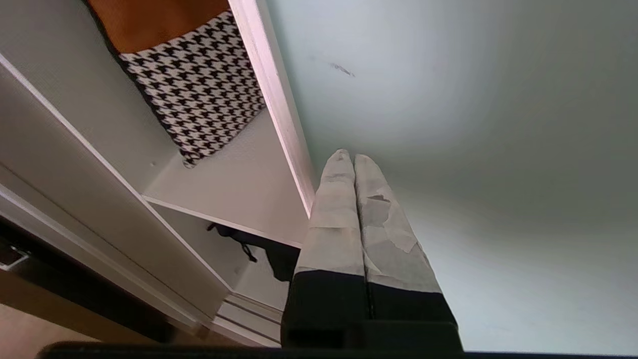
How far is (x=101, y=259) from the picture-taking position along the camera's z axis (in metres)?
0.568

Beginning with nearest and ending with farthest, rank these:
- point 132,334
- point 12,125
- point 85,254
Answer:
point 12,125 < point 85,254 < point 132,334

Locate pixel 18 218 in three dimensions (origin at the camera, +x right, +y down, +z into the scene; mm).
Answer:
(-423, 55, 453)

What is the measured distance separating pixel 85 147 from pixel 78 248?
171 mm

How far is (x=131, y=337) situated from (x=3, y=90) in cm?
63.2

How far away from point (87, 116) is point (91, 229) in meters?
0.189

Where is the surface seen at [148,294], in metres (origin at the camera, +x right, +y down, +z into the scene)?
(-0.386, 0.259, 0.728)

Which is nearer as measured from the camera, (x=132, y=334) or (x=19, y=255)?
(x=19, y=255)

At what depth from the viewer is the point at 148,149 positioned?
1.911 ft

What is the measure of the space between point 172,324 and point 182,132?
2.091 feet

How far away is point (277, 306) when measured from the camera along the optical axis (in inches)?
34.33

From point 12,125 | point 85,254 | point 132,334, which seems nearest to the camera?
point 12,125

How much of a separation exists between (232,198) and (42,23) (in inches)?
13.05

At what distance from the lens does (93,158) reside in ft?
1.697

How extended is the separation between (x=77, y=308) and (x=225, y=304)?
35.2cm

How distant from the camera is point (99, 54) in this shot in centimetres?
47.8

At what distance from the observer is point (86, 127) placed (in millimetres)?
481

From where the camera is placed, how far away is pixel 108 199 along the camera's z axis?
0.553 meters

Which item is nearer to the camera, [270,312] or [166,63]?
[166,63]

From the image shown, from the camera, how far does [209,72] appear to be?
51.6 cm

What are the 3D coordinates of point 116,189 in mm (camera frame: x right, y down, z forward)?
(-353, 18, 563)

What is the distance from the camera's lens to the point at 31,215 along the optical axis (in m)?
0.459

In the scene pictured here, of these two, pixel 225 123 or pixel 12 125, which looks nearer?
pixel 12 125
